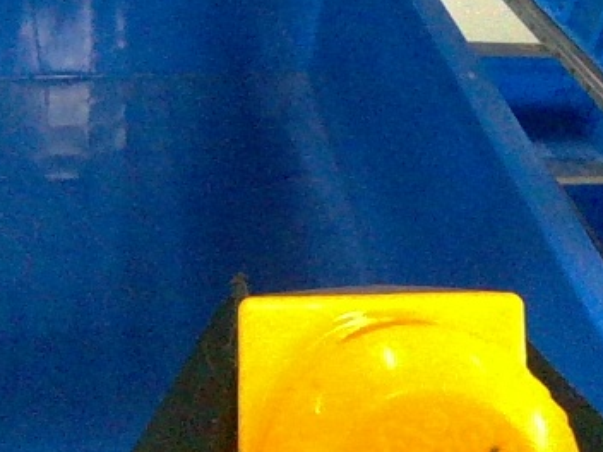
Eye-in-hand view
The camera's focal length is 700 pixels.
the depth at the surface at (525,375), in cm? 6.7 cm
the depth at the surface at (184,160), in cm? 52.1 cm
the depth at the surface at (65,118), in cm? 53.6 cm
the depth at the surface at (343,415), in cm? 6.4 cm
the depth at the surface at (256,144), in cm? 53.9 cm
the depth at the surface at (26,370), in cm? 39.1 cm
